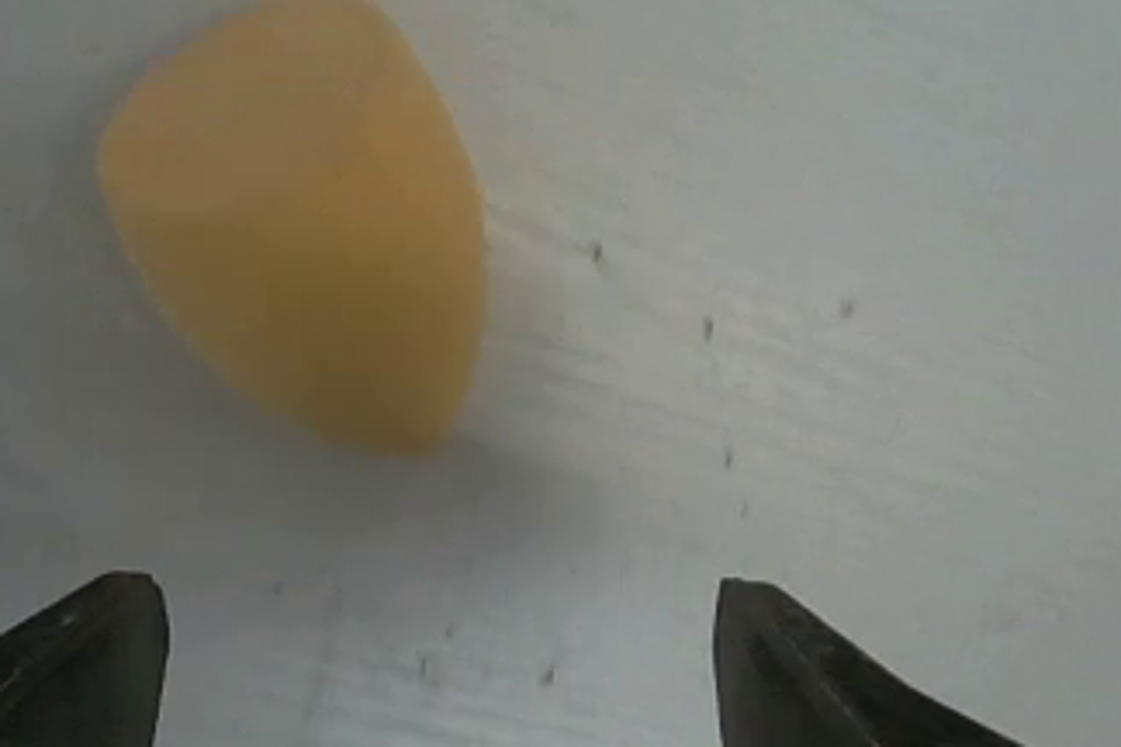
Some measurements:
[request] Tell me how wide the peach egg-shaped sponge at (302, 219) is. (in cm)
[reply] 4 cm, roughly.
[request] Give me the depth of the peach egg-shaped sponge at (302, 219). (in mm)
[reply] That's 142 mm.
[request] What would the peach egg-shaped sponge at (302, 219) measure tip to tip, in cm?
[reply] It measures roughly 6 cm.
